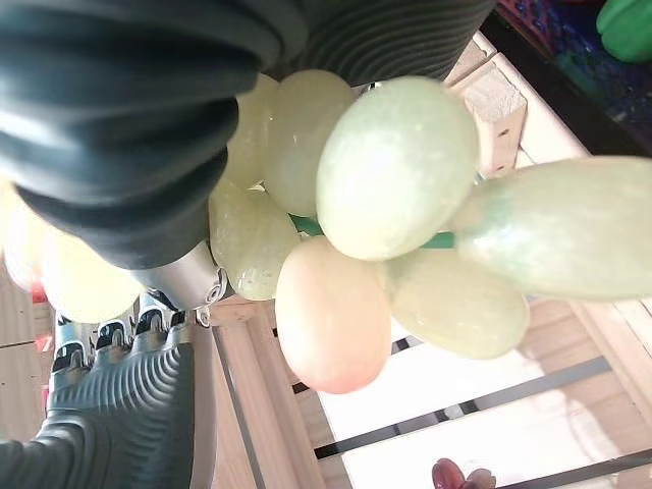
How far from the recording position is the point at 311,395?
0.462 meters

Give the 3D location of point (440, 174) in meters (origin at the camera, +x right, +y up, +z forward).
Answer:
(0.025, 0.017, 0.061)

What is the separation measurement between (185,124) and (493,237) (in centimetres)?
6.6

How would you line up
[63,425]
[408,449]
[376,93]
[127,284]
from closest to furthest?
[376,93] → [127,284] → [63,425] → [408,449]

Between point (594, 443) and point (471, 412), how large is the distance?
0.110 meters

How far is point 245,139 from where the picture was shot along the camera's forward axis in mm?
79

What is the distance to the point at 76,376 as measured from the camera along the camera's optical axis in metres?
0.125

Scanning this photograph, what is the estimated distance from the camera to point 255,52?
0.170ft

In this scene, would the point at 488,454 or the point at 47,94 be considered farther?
the point at 488,454

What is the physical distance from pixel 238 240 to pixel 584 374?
0.387 m

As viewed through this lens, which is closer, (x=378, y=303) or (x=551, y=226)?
(x=551, y=226)

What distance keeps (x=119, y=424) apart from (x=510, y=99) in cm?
29.7

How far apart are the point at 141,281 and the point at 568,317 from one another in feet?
1.290

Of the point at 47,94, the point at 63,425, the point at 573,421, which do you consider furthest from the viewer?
the point at 573,421

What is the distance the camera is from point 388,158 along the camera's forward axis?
0.197ft

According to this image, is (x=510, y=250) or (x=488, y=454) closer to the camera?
(x=510, y=250)

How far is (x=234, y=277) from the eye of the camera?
0.278 feet

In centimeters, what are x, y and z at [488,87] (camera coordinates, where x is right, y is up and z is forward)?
(13.0, 12.8, 23.5)

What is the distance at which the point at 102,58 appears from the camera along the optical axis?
1.65 inches

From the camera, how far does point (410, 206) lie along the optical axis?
0.212 feet

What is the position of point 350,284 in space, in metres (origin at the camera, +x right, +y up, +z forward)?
(0.010, -0.006, 0.082)

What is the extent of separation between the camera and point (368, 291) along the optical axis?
0.084 m

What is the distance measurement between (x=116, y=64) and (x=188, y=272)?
0.047 metres
